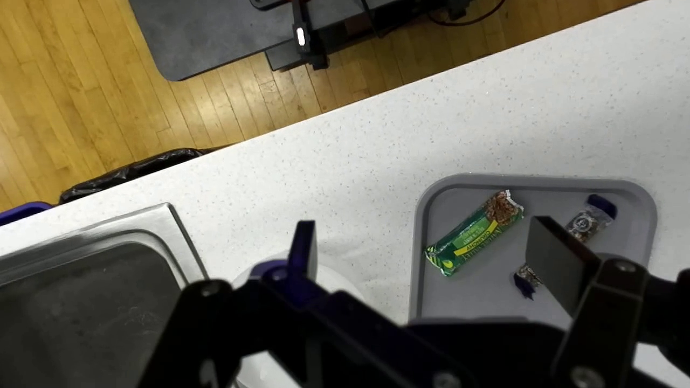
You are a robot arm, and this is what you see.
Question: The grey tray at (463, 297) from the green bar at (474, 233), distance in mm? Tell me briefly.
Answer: My estimate is 108 mm.

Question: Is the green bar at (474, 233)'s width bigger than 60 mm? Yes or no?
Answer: no

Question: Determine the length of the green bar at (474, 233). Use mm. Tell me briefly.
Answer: It's 131 mm long.

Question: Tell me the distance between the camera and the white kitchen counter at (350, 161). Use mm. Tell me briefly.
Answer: 517 mm.

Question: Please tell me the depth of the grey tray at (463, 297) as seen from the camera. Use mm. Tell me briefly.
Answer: Somewhere near 552 mm.

